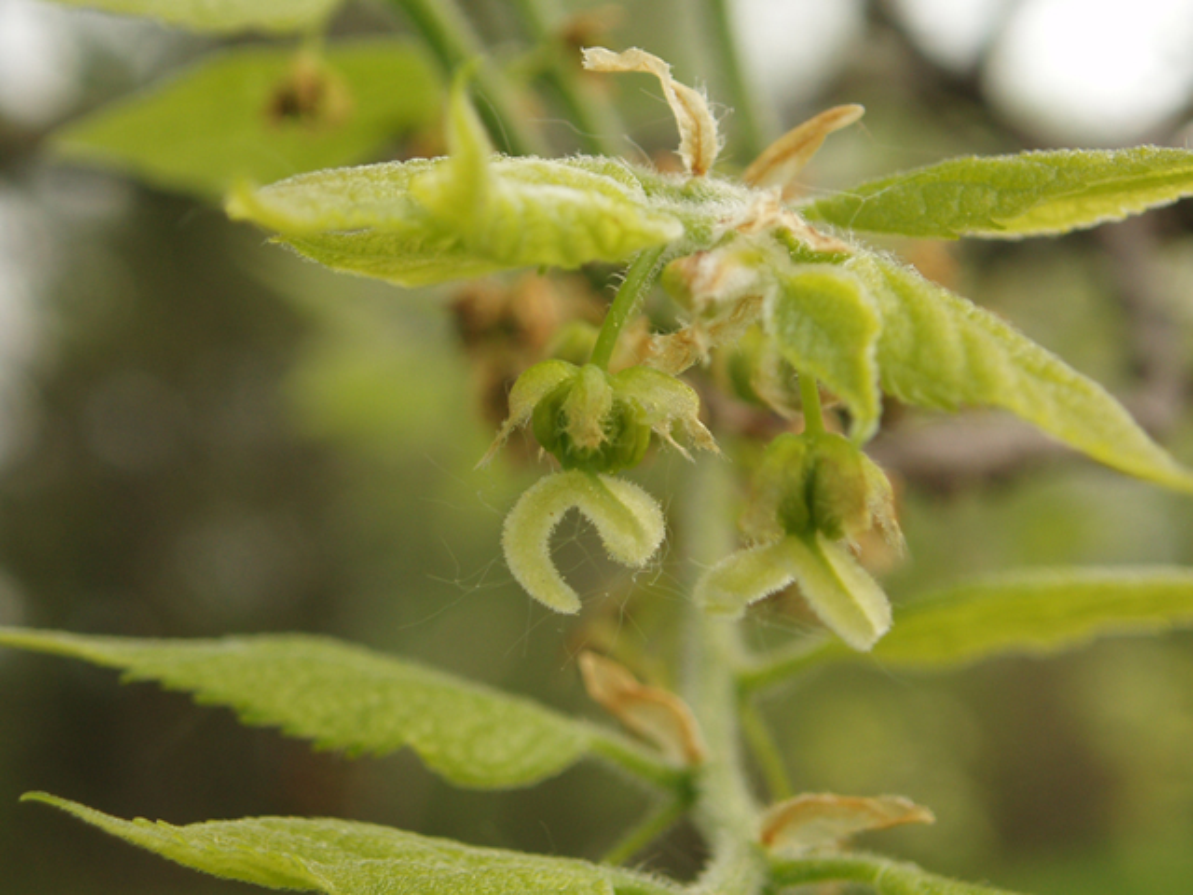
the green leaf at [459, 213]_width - 0.6 centimetres
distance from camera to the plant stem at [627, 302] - 5.4 centimetres
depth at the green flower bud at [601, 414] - 5.3 centimetres
